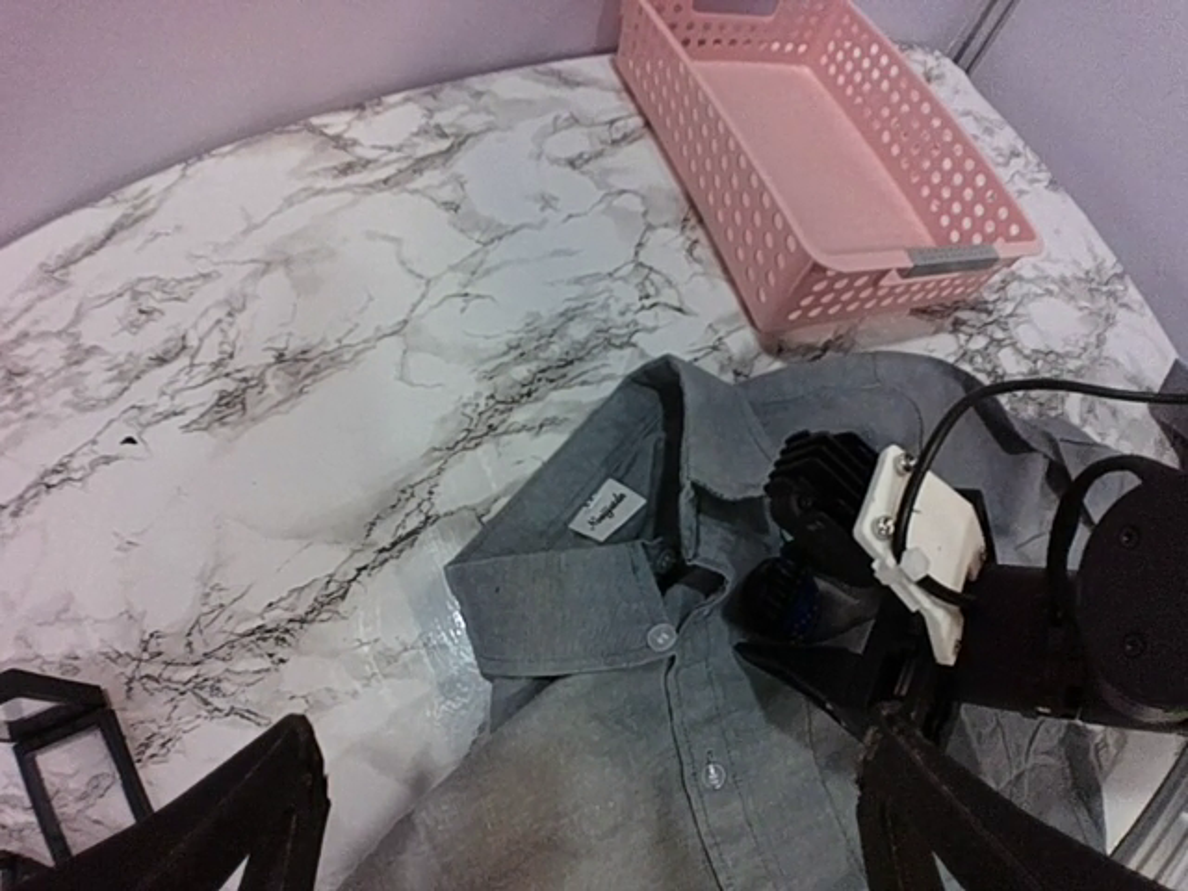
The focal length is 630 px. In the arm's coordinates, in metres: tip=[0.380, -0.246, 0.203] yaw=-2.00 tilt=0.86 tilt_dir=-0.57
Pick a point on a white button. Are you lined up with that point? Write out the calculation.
White button: pixel (661, 635)
Spot straight below the gripper: (530, 727)
Offset right in the image ≈ 0.049 m
Offset up in the image ≈ 0.035 m
Image right, in the arm's axes = (cos(yaw), sin(yaw)) = (cos(-2.00), sin(-2.00)) = (-0.416, -0.909)
Image up, in the arm's axes = (-sin(yaw), cos(yaw)) = (0.909, -0.416)
Move = offset right × image right + offset up × image up = 0.049 × (-0.416, -0.909) + 0.035 × (0.909, -0.416) = (0.011, -0.059) m
New position = tip + move = (0.380, -0.246) + (0.011, -0.059) = (0.391, -0.305) m
Distance to move = √(0.011² + (-0.059)²) = 0.060 m
Lined up (within 0.02 m)? 0.060 ≥ 0.02, so no
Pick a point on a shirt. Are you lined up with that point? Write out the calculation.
Shirt: pixel (641, 761)
Spot straight below the gripper: (530, 727)
Offset right in the image ≈ 0.047 m
Offset up in the image ≈ -0.017 m
Image right, in the arm's axes = (cos(yaw), sin(yaw)) = (cos(-2.00), sin(-2.00)) = (-0.416, -0.909)
Image up, in the arm's axes = (-sin(yaw), cos(yaw)) = (0.909, -0.416)
Move = offset right × image right + offset up × image up = 0.047 × (-0.416, -0.909) + (-0.017) × (0.909, -0.416) = (-0.035, -0.036) m
New position = tip + move = (0.380, -0.246) + (-0.035, -0.036) = (0.345, -0.282) m
Distance to move = √((-0.035)² + (-0.036)²) = 0.050 m
Lined up (within 0.02 m)? 0.050 ≥ 0.02, so no
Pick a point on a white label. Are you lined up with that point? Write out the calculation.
White label: pixel (613, 505)
Spot straight below the gripper: (530, 727)
Offset right in the image ≈ 0.037 m
Offset up in the image ≈ 0.097 m
Image right, in the arm's axes = (cos(yaw), sin(yaw)) = (cos(-2.00), sin(-2.00)) = (-0.416, -0.909)
Image up, in the arm's axes = (-sin(yaw), cos(yaw)) = (0.909, -0.416)
Move = offset right × image right + offset up × image up = 0.037 × (-0.416, -0.909) + 0.097 × (0.909, -0.416) = (0.073, -0.074) m
New position = tip + move = (0.380, -0.246) + (0.073, -0.074) = (0.453, -0.320) m
Distance to move = √(0.073² + (-0.074)²) = 0.104 m
Lined up (within 0.02 m)? 0.104 ≥ 0.02, so no
